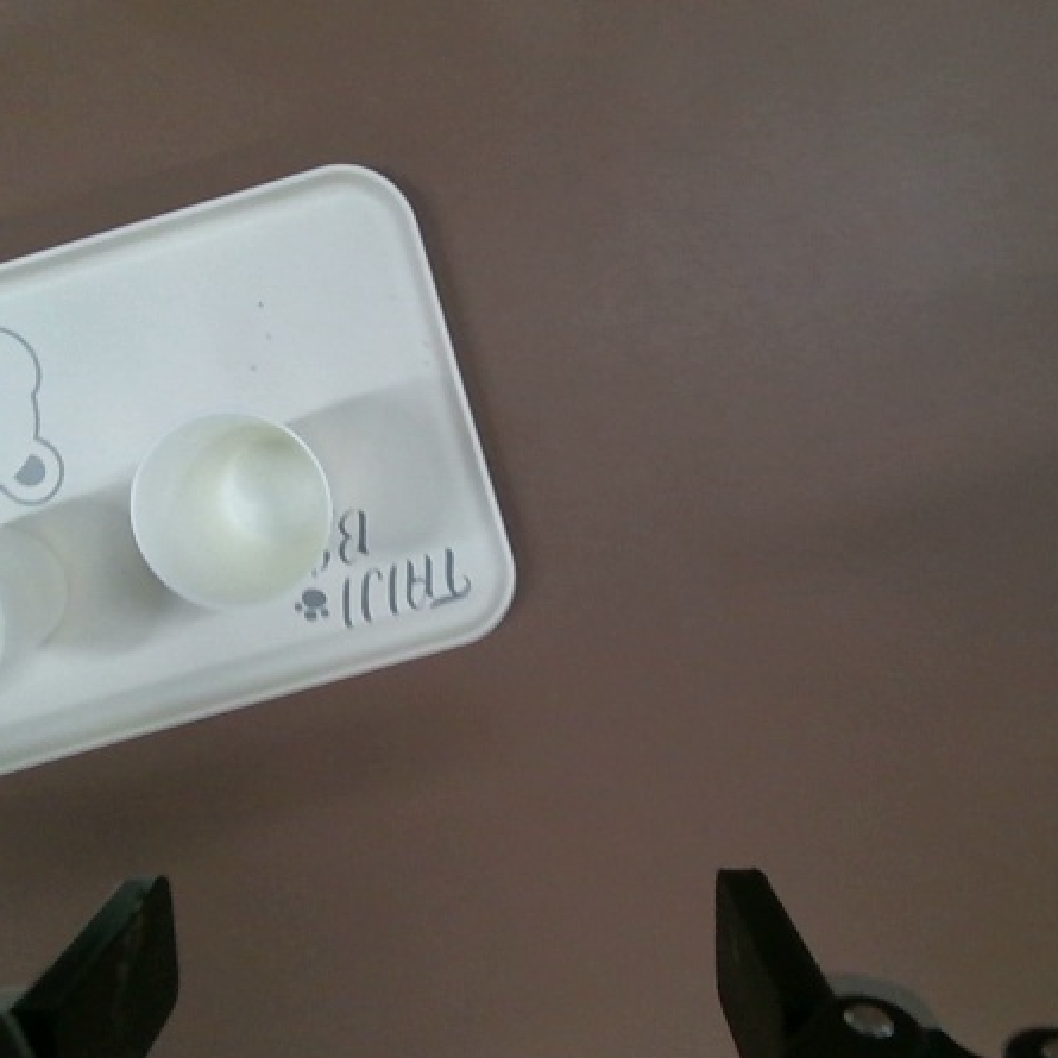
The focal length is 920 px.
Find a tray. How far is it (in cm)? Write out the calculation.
Pixel: (312, 293)
Opposite edges: (64, 246), (204, 716)
Size in pixels = √((204 - 64)² + (716 - 246)²) = 490 px
Physical size ≈ 22.4 cm
Depth = focal length × physical size / size in pixels = 920 × 22.4 / 490 = 42.1 cm
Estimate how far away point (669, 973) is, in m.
0.470
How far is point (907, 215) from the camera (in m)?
0.417
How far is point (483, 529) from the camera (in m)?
0.432
